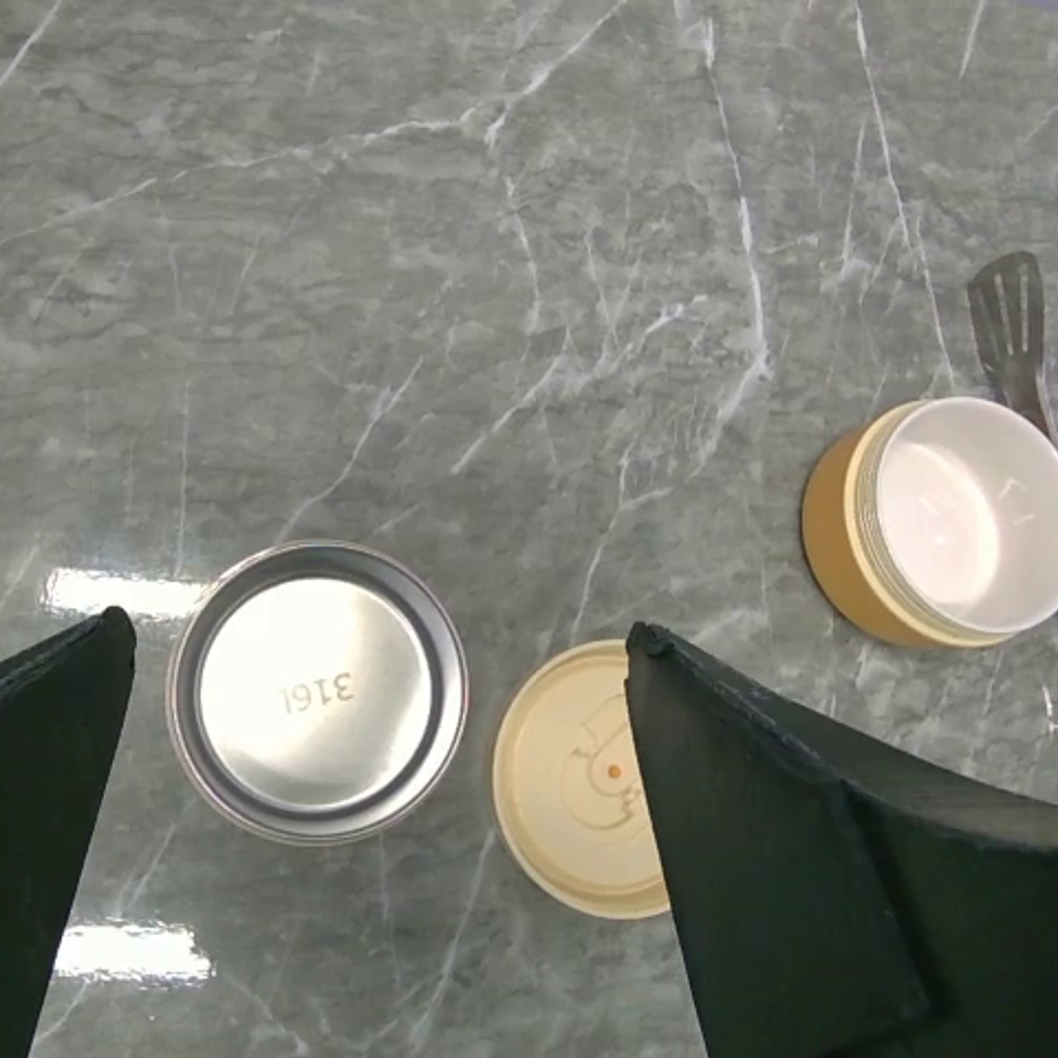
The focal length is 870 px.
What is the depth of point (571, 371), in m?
0.424
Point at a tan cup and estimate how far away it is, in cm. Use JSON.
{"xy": [955, 519], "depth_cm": 42.7}
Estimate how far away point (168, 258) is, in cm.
39.9
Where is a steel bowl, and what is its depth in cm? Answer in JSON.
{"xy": [320, 691], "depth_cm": 36.2}
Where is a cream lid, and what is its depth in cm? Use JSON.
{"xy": [580, 776], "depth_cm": 38.1}
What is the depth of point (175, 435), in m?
0.384
